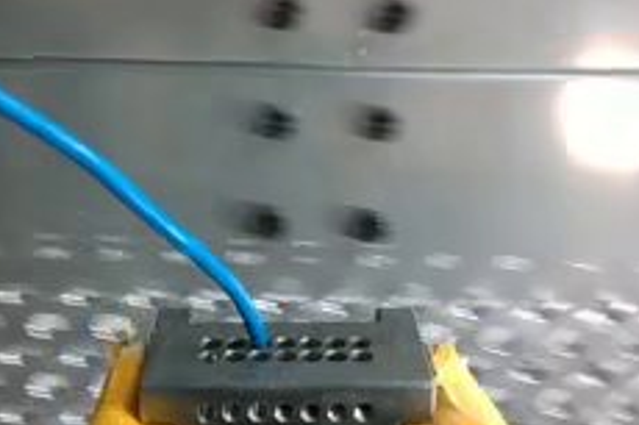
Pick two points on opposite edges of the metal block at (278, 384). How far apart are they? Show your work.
True size ≈ 4.0 cm
Opposite edges: (143, 384), (432, 384)
Size in the image = 432 − 143 = 289 px
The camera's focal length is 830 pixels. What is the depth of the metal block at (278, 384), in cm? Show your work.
Depth = focal length × true size / size in the image = 830 × 4.0 / 289 = 11.5 cm
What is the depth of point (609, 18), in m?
0.23
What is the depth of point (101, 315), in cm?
25.7
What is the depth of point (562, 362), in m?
0.26
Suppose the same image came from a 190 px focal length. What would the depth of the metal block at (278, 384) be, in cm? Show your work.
Depth = focal length × true size / size in the image = 190 × 4.0 / 289 = 2.6 cm
